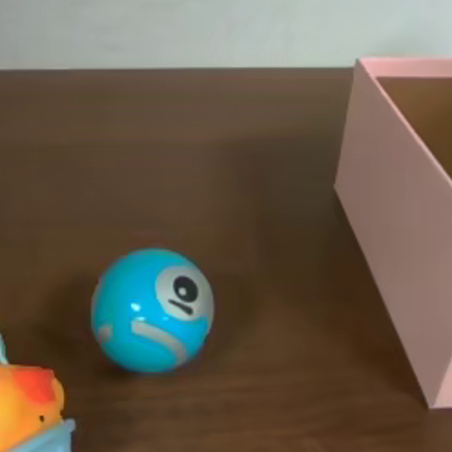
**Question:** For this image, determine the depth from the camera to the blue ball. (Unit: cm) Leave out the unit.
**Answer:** 26

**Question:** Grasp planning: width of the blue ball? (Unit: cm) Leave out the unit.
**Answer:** 5

